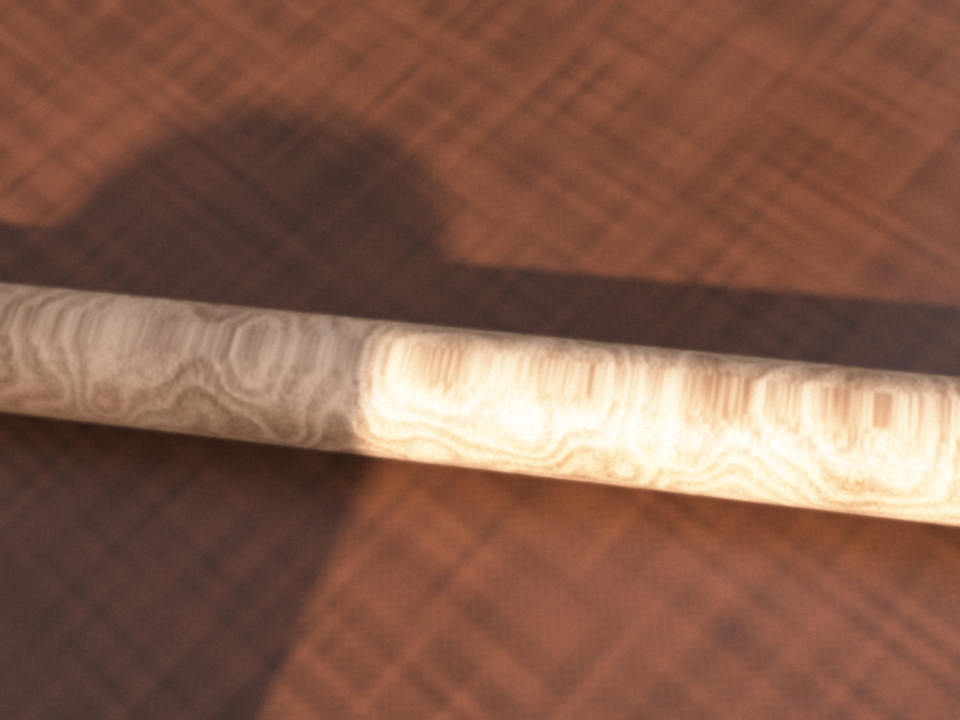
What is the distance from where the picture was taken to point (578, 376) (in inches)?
9.14

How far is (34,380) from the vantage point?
0.252 metres

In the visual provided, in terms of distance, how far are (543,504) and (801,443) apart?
0.050 meters

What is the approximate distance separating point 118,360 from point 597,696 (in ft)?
0.342

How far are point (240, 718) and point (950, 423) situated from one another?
0.130 meters

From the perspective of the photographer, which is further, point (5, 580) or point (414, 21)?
point (414, 21)

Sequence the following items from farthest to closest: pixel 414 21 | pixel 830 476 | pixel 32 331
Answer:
1. pixel 414 21
2. pixel 32 331
3. pixel 830 476

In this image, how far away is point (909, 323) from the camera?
0.258 metres

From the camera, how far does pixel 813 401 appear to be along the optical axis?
0.735 ft

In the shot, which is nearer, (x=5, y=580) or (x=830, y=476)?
(x=830, y=476)

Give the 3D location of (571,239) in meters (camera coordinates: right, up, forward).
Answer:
(0.019, 0.025, 0.277)

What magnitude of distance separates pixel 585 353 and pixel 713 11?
0.107 metres

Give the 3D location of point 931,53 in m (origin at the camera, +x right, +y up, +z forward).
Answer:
(0.096, 0.065, 0.289)

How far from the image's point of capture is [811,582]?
235mm

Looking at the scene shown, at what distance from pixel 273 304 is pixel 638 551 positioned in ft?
0.300

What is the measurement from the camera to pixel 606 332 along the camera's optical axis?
265mm

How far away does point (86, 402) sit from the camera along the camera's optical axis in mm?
252

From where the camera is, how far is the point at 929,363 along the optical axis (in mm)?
253

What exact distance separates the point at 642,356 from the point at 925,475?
0.050 metres

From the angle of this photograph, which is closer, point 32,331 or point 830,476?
point 830,476

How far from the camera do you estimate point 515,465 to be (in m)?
0.238

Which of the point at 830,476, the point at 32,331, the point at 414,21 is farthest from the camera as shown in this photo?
the point at 414,21

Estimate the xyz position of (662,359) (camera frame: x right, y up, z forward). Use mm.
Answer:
(31, 0, 233)
